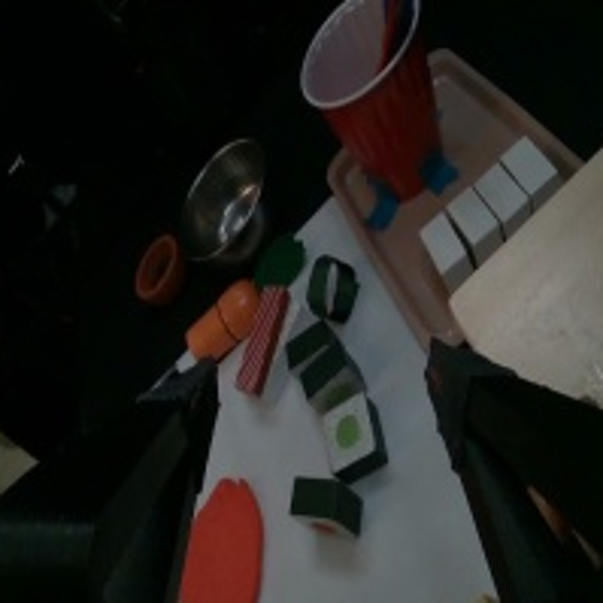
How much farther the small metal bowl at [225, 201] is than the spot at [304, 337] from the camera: 18.3 cm.
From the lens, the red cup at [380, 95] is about 33.8 cm away.
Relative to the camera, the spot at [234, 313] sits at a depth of 44.8 cm.
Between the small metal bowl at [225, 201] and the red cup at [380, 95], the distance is 26.0 cm.
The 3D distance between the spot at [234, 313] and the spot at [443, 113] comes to 23.6 cm.
